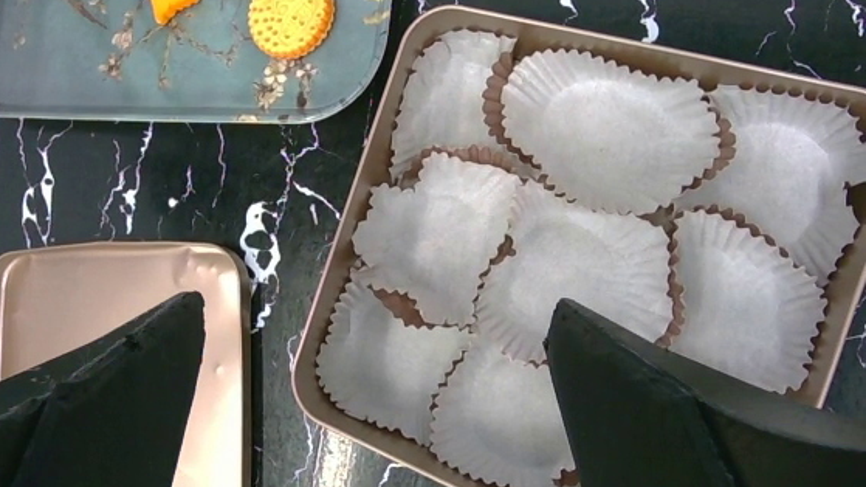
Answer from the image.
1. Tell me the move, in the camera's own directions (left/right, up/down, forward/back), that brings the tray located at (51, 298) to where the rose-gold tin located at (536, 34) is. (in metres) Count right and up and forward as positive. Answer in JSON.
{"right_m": 0.269, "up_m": 0.124, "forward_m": -0.116}
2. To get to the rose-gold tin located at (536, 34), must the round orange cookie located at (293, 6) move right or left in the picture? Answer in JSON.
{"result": "right"}
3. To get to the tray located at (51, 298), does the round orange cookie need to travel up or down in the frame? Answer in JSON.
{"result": "down"}
